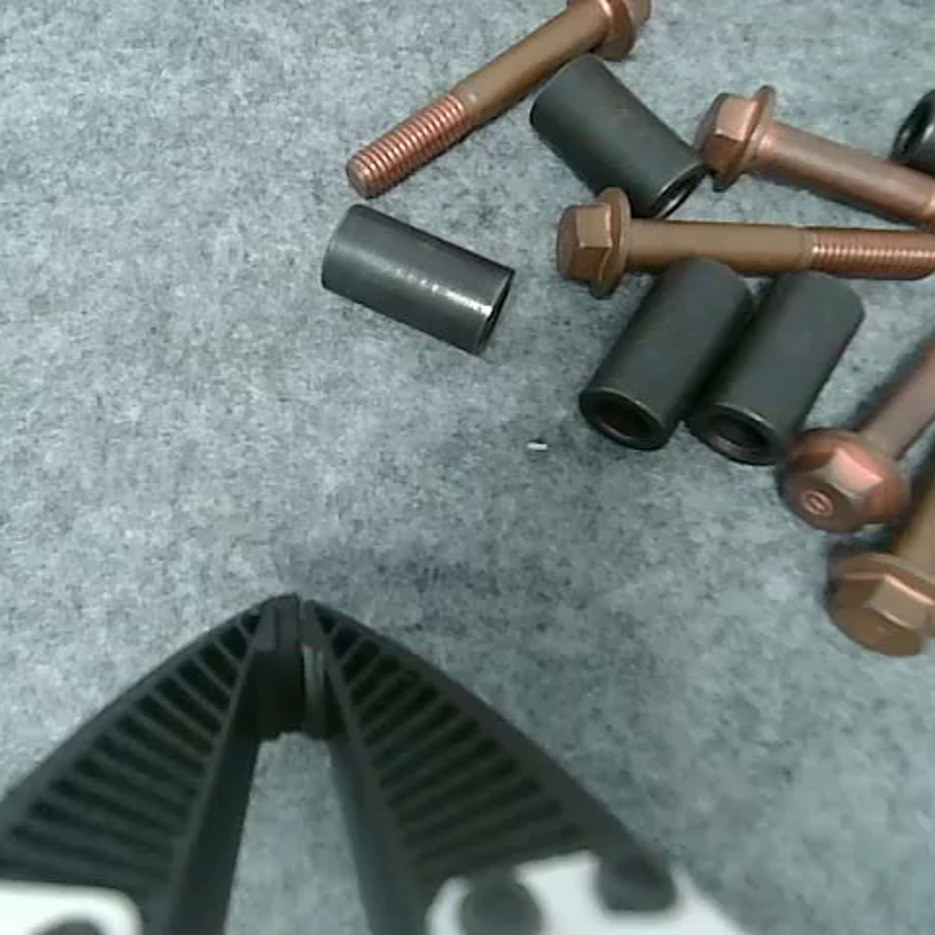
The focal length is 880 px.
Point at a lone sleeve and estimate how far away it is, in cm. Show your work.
Position in the image: (417, 279)
Edges: (329, 241), (499, 314)
Size in the image = √((499 − 329)² + (314 − 241)²) = 185 px
Real size ≈ 3.5 cm
Distance = focal length × real size / size in the image = 880 × 3.5 / 185 = 16.6 cm
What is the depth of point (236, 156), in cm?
19.2
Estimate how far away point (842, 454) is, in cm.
14.9
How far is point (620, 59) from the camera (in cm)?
19.8
